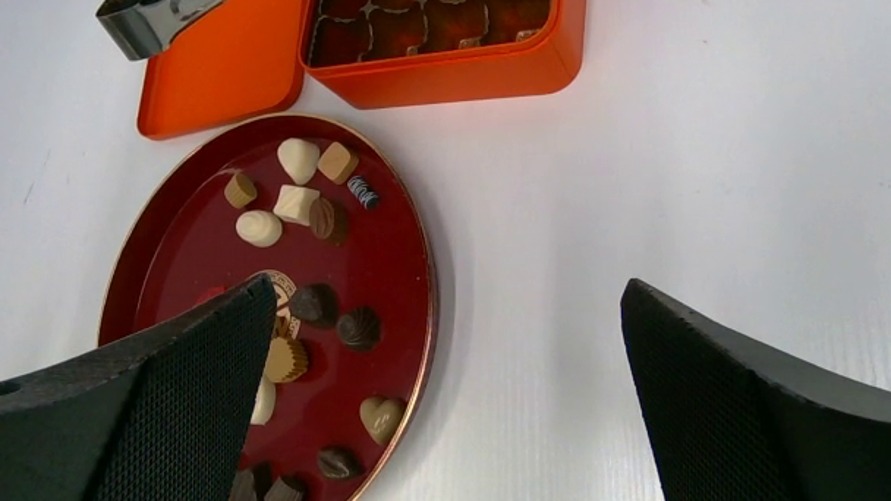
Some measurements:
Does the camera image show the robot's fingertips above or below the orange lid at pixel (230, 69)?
In the camera image, the robot's fingertips are below the orange lid at pixel (230, 69).
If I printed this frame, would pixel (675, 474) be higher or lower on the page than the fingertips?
In the frame, pixel (675, 474) appears lower than the fingertips.
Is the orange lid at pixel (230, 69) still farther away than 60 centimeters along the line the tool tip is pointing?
no
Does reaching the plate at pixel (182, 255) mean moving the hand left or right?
The plate at pixel (182, 255)? left.
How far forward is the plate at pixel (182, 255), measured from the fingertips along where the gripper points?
Roughly 19.9 centimeters.
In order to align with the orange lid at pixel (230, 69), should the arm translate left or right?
Easy: left.
